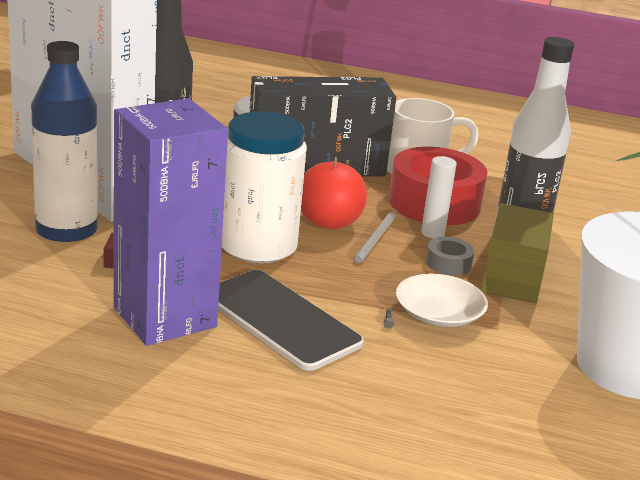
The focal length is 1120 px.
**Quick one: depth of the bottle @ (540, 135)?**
It's roughly 1153 mm from the lens.

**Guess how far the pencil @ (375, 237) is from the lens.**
Estimated at 1202 mm.

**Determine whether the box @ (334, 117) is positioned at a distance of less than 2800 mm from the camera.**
Yes

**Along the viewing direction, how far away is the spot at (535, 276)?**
Roughly 1116 mm from the viewpoint.

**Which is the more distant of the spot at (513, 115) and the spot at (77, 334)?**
Farther: the spot at (513, 115)

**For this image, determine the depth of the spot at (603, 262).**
It's about 954 mm away.

